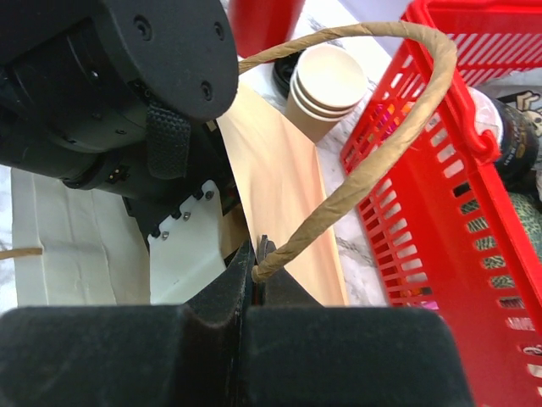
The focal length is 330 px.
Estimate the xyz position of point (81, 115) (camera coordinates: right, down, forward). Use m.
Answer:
(-0.062, -0.029, 0.107)

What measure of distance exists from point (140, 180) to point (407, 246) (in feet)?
0.936

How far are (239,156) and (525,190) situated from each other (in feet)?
1.170

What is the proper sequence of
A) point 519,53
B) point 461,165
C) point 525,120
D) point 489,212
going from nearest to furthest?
point 489,212 → point 461,165 → point 525,120 → point 519,53

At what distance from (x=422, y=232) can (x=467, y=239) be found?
5.7 cm

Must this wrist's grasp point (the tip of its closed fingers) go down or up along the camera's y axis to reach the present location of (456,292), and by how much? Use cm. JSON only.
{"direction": "down", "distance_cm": 6.0}

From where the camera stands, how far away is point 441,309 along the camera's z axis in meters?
0.324

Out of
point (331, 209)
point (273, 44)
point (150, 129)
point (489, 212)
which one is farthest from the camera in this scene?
point (273, 44)

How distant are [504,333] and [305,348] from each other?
301 mm

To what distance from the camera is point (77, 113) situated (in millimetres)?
106

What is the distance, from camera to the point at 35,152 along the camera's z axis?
0.137 m

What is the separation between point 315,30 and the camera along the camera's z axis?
0.579 m

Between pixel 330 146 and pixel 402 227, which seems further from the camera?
pixel 330 146

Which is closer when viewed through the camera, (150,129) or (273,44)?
(150,129)

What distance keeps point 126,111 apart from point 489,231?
0.847 ft

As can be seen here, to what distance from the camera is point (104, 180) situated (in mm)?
167

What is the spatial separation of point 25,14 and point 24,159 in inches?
2.87

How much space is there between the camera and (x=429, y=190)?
0.309m

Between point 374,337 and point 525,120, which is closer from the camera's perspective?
point 374,337

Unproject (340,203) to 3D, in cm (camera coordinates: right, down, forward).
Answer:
(1.6, 0.0, 7.8)

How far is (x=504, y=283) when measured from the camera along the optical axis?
0.251m

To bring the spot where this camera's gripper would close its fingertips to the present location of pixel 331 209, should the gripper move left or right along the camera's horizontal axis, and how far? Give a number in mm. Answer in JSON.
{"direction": "right", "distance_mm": 20}

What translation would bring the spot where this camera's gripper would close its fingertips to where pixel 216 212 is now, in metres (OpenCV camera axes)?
(-0.026, -0.016, 0.037)

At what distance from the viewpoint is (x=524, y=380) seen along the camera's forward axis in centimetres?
24.8

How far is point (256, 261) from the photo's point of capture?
0.122m

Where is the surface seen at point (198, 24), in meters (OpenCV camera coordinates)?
(-0.025, -0.060, 0.110)

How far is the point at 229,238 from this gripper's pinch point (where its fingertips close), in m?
0.036
